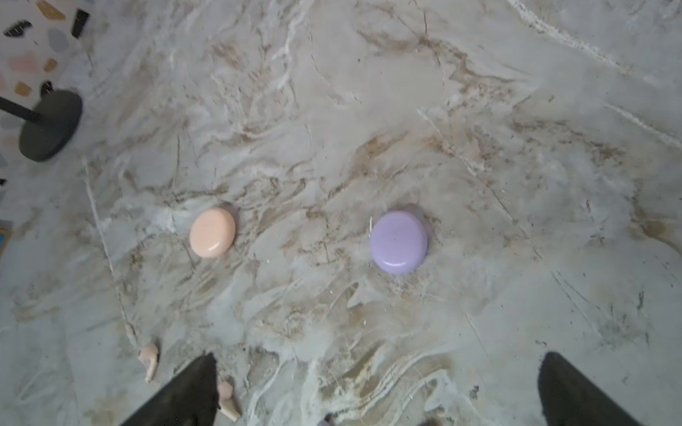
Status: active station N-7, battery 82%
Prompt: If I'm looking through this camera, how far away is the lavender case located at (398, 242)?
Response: About 27.2 cm.

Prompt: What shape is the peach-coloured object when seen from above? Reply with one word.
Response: Round

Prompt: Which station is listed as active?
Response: The active station is N-7.

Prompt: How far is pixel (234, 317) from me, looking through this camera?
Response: I'd estimate 34.4 cm.

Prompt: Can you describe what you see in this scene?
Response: The camera looks down at a grey and white marbled surface with brown veins, where a purple round object and a peach-coloured one sit apart from each other. A dark round base is near the upper left, beside a patch with a colourful speckled pattern. Dark gripper tips show at the lower edges, and a couple of small pale pieces lie toward the lower left.

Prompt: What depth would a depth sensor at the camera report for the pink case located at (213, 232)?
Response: It's 35.7 cm away.

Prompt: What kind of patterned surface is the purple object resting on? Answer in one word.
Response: Marble

